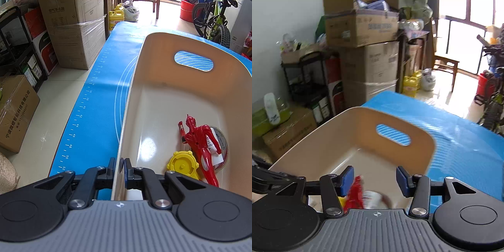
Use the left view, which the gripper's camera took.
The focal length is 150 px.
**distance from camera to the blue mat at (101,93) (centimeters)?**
27.7 cm

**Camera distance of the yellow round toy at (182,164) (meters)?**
0.184 m

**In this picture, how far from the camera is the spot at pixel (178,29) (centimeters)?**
135.7 cm

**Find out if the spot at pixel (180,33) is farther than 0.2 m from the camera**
yes

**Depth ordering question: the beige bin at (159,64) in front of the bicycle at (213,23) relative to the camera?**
yes

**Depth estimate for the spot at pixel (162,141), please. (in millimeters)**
233 mm

